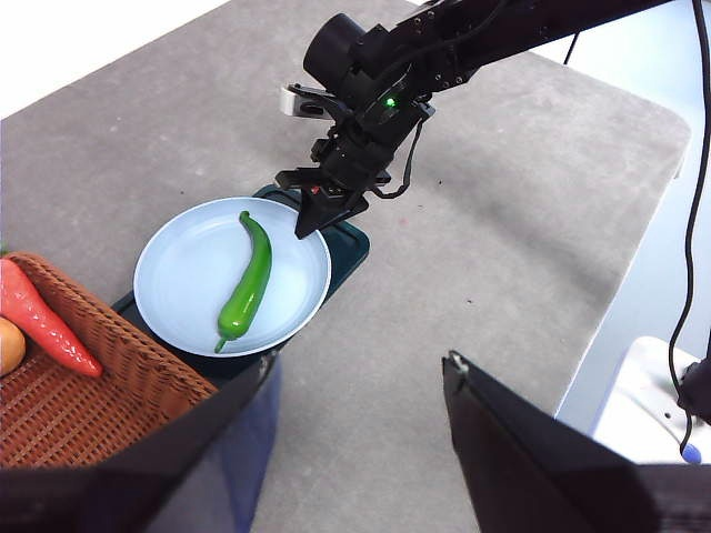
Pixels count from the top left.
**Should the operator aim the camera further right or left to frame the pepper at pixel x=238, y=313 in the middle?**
Left.

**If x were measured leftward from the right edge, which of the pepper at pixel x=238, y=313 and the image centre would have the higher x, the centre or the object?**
The object.

